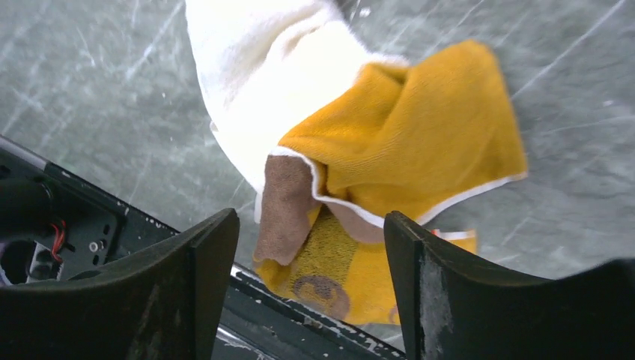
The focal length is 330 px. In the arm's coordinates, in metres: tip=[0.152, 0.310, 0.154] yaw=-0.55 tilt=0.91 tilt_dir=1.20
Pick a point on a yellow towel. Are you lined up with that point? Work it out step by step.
Yellow towel: at (411, 145)
Going straight down, the gripper lands at: (340, 208)
Gap right in the image ~ 0.046 m
Gap up in the image ~ 0.039 m
Image right, in the arm's axes = (cos(yaw), sin(yaw)) = (cos(-0.55), sin(-0.55)) = (0.853, -0.523)
Image up, in the arm's axes = (-sin(yaw), cos(yaw)) = (0.523, 0.853)
Move = gap right * image right + gap up * image up = 0.046 * (0.853, -0.523) + 0.039 * (0.523, 0.853) = (0.060, 0.009) m
Goal = tip + move = (0.152, 0.310) + (0.060, 0.009) = (0.212, 0.319) m
Length of the move = sqrt(0.060**2 + 0.009**2) = 0.061 m
Lined up (within 0.02 m)? 0.061 >= 0.02, so no
